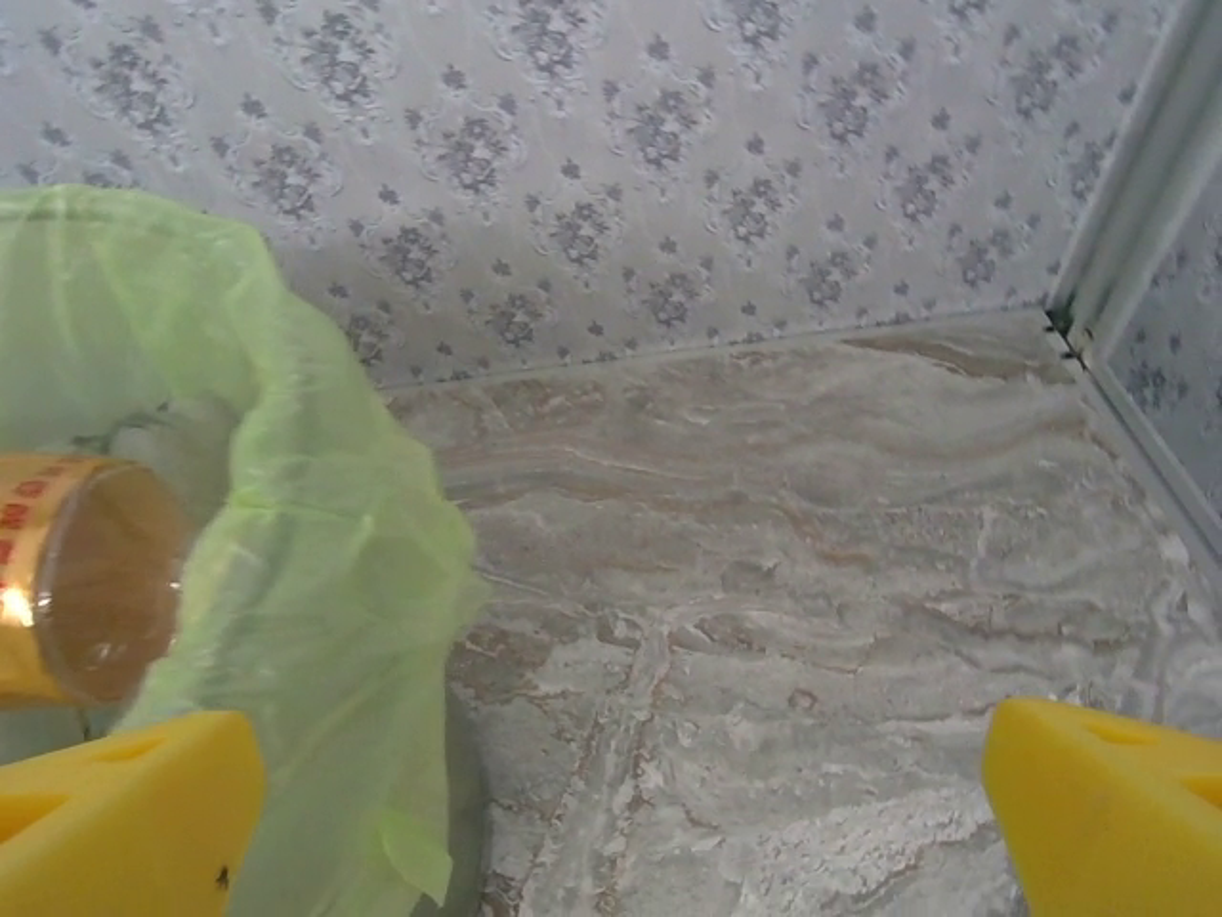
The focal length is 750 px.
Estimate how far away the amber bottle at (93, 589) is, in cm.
19.7
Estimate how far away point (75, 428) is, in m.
0.257
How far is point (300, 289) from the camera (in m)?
0.514
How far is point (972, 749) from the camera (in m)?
0.361
